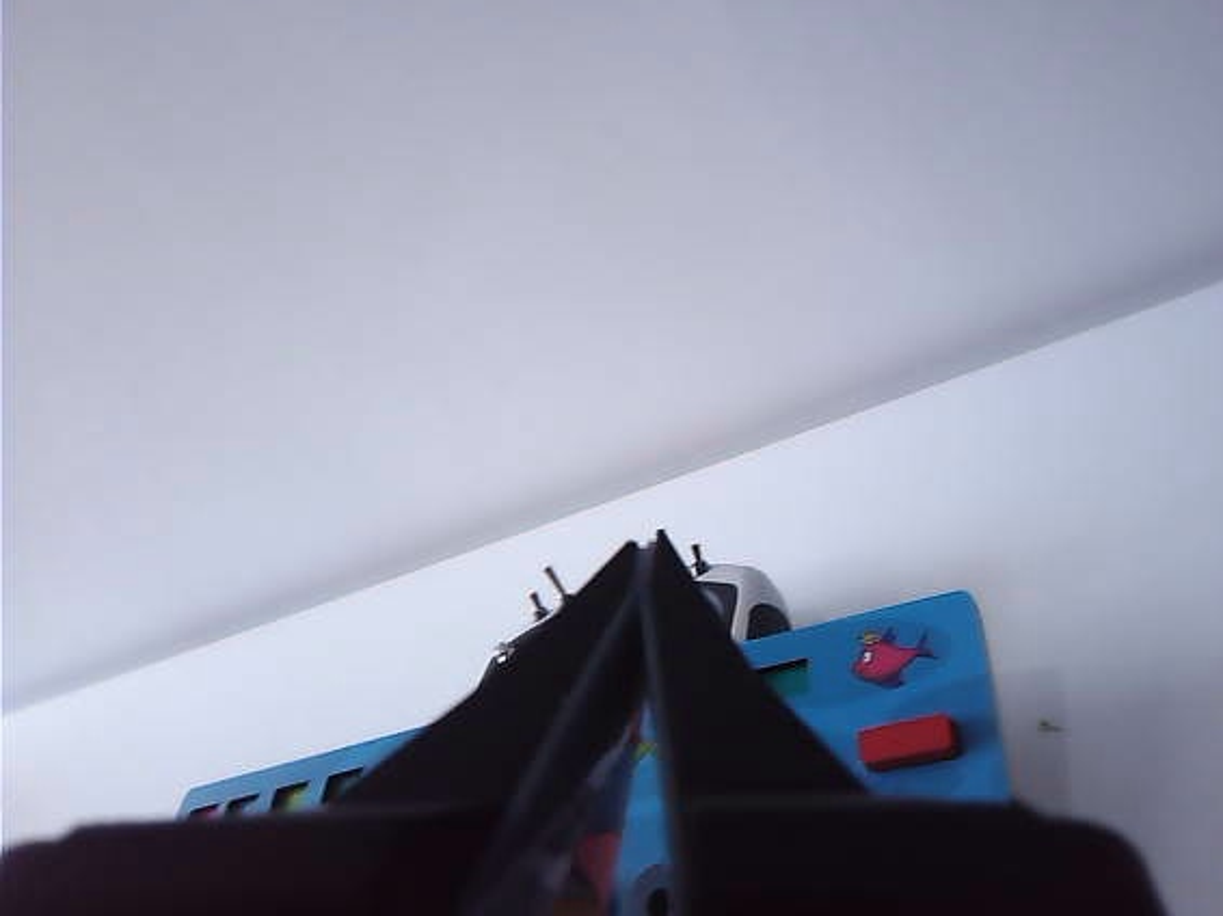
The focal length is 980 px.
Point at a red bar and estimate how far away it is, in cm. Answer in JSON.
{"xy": [908, 742], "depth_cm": 32.7}
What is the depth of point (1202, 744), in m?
0.342
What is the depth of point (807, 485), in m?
0.617
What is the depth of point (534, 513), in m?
0.785
